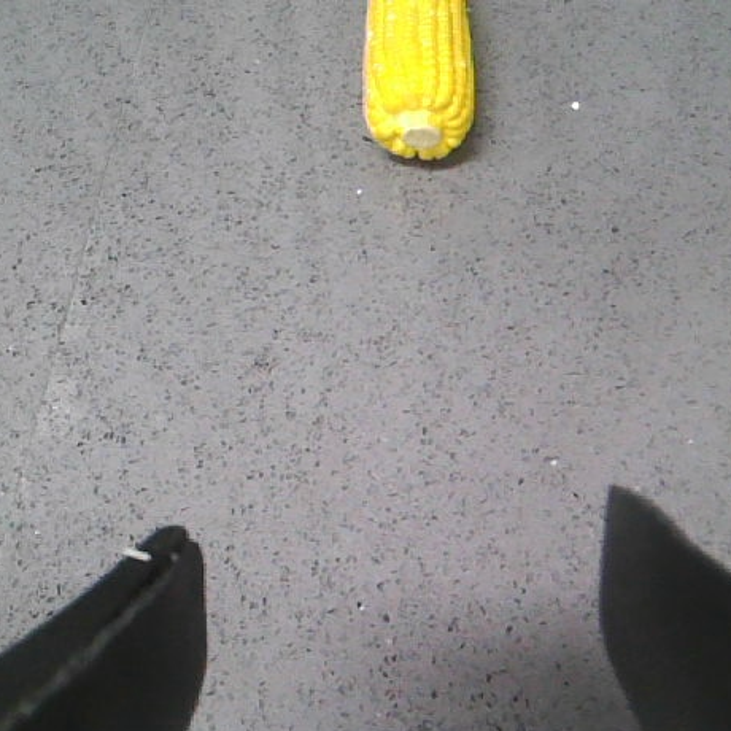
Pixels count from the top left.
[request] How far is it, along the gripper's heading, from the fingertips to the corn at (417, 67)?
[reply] The corn at (417, 67): 27.3 cm.
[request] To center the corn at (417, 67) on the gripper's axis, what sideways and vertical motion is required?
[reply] You'd move 0.6 cm to the right and 7.1 cm up.
